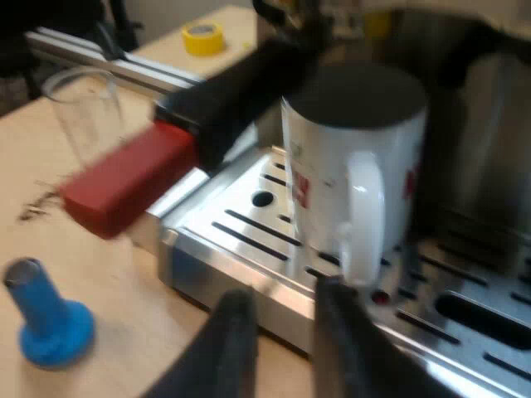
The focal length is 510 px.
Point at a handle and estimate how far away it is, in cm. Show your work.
Pixel: (362, 235)
Opposite edges: (356, 285), (369, 152)
Apparent size = √((369 - 356)² + (285 - 152)²) = 134 px
Physical size ≈ 7.1 cm
Distance from the camera = focal length · physical size / apparent size = 510 · 7.1 / 134 = 27.0 cm
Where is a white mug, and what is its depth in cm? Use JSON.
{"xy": [353, 124], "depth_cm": 26.3}
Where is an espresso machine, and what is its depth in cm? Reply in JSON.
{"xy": [449, 298], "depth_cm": 30.3}
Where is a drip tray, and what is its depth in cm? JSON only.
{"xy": [458, 315], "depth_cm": 30.3}
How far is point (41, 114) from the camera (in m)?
0.607
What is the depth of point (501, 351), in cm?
27.2
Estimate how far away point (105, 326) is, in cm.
36.9
